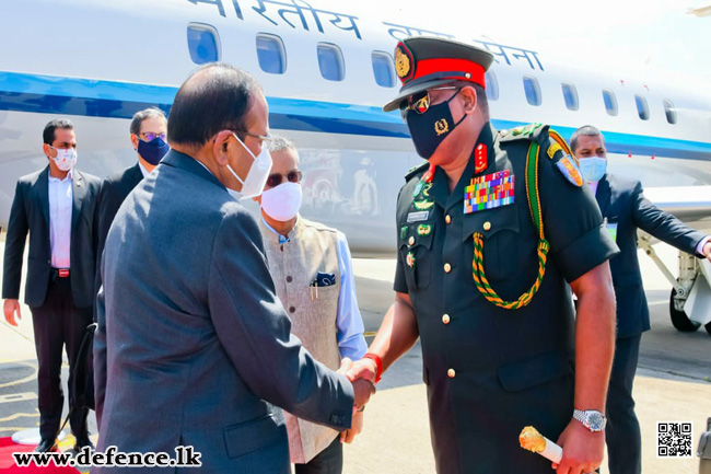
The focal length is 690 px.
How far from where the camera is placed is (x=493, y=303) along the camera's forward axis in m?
2.11

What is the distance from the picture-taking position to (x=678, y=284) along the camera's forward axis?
822cm

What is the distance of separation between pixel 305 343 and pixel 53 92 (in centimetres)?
427

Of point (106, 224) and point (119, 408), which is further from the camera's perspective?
point (106, 224)

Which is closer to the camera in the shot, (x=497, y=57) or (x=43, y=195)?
(x=43, y=195)

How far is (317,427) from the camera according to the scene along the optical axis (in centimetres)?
253

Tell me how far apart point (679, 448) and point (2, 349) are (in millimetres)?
6489

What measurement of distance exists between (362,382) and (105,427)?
0.95 meters

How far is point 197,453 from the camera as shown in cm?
156

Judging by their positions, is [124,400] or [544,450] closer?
[124,400]

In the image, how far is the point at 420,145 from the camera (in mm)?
2348

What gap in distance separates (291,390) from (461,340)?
0.73 meters

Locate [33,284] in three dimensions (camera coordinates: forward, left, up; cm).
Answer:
(430, 200, -29)

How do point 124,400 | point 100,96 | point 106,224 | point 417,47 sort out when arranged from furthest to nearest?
point 100,96
point 106,224
point 417,47
point 124,400

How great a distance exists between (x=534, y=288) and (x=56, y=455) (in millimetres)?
3054

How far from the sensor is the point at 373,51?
7934mm

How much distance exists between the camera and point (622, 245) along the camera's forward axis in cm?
373

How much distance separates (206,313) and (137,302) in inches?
6.2

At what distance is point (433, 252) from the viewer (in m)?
2.31

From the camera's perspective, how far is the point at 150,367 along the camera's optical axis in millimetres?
1557

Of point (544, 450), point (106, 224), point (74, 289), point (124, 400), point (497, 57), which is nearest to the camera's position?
point (124, 400)

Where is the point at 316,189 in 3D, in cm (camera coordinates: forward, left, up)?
(753, 42, 51)

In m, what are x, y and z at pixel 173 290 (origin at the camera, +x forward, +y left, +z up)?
(1.53, 0.40, -0.12)
